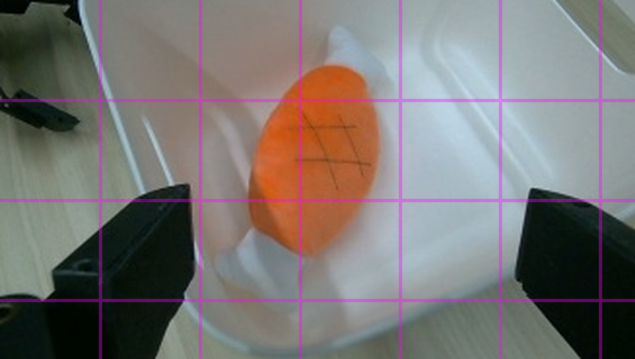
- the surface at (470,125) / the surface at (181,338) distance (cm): 25
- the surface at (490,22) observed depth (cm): 30
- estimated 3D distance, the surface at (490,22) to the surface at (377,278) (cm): 20
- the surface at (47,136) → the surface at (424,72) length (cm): 28
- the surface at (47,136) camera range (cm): 30
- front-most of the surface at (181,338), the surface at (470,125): surface at (181,338)
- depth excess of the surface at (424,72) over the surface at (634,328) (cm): 26
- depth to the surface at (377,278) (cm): 27
